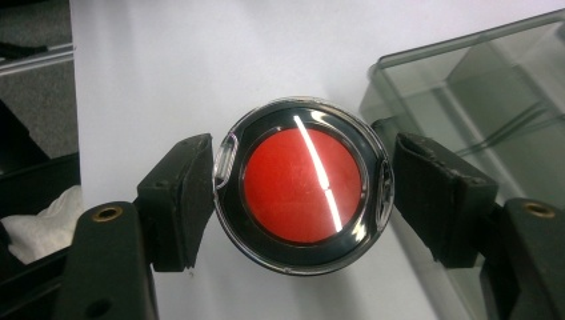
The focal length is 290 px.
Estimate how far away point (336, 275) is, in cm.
13.8
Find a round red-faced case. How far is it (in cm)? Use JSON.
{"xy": [304, 180], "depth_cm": 8.6}
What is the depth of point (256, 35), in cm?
20.0
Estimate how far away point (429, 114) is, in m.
0.18
